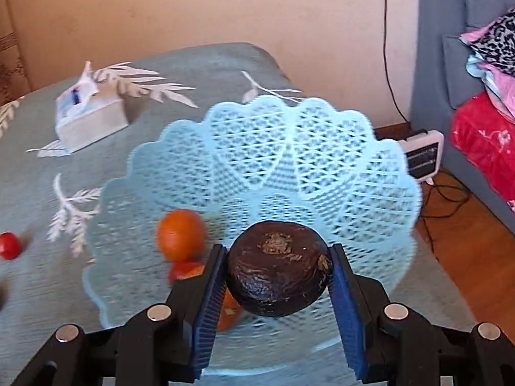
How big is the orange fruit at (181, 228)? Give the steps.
Real size ≈ 3.5 cm
Opposite edges: (181, 209), (181, 261)
Apparent size = 261 - 209 = 52 px
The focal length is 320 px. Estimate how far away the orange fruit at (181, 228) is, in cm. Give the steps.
Distance from the camera = focal length · real size / apparent size = 320 · 3.5 / 52 = 21.5 cm
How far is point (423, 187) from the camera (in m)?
1.298
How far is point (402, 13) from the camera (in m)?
1.217
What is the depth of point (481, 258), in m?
0.985
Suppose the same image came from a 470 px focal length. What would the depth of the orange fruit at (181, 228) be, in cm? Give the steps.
Distance from the camera = focal length · real size / apparent size = 470 · 3.5 / 52 = 31.6 cm
